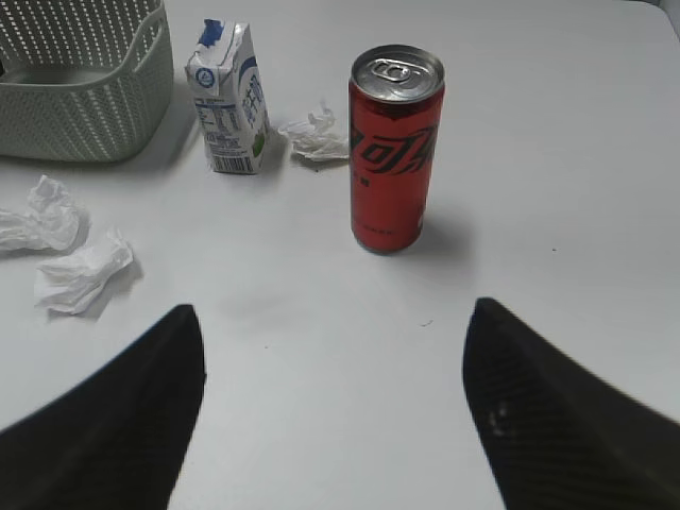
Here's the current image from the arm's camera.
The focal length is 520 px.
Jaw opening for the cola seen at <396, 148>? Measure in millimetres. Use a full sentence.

The real width of the cola seen at <396, 148> is roughly 54 millimetres.

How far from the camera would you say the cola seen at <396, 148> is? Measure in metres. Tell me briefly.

The cola seen at <396, 148> sits 0.313 metres from the camera.

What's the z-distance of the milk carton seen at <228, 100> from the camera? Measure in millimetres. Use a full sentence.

The range from the camera to the milk carton seen at <228, 100> is 391 millimetres.

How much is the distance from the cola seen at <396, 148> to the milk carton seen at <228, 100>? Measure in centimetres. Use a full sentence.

In the real scene, the cola seen at <396, 148> and the milk carton seen at <228, 100> are separated by 14.9 centimetres, point to point.

